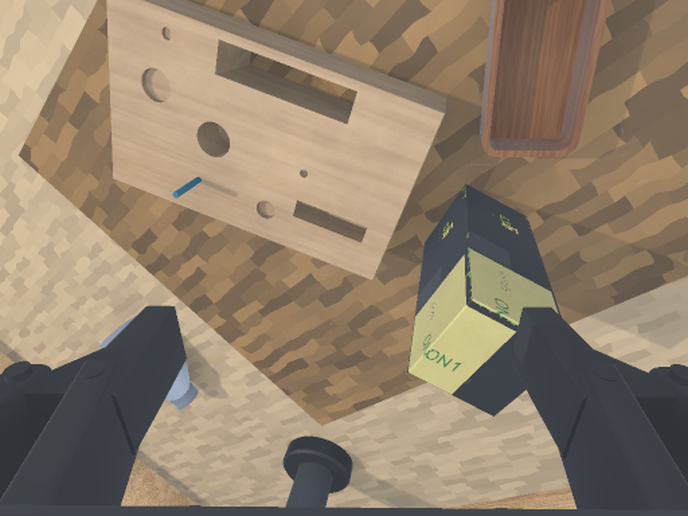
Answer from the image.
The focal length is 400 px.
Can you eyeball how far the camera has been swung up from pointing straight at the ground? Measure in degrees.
34 deg

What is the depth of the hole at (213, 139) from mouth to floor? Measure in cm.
3 cm

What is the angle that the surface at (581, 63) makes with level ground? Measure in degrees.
89 deg

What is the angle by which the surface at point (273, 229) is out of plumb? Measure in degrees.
90 deg

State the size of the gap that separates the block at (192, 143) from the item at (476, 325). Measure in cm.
3 cm

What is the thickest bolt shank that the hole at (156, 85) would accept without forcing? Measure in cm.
2 cm

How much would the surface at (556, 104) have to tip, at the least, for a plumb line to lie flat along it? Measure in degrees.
90 deg

